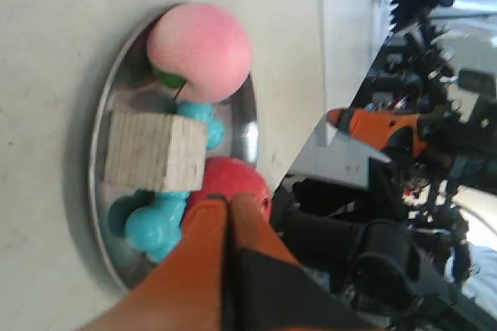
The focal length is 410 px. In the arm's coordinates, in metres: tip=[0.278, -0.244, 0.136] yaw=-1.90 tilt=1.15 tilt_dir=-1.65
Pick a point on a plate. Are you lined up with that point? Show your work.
Plate: at (93, 173)
Going straight down, the gripper lands: left of the image
Offset right in the image ≈ 0.081 m
Offset up in the image ≈ -0.022 m
Image right, in the arm's axes = (cos(yaw), sin(yaw)) = (cos(-1.90), sin(-1.90)) = (-0.323, -0.946)
Image up, in the arm's axes = (-sin(yaw), cos(yaw)) = (0.946, -0.323)
Move = offset right × image right + offset up × image up = 0.081 × (-0.323, -0.946) + (-0.022) × (0.946, -0.323) = (-0.047, -0.070) m
Target = tip + move = (0.278, -0.244) + (-0.047, -0.070) = (0.231, -0.314) m
Length of the move = √((-0.047)² + (-0.070)²) = 0.084 m
Lined up (within 0.02 m)? 0.084 ≥ 0.02, so no
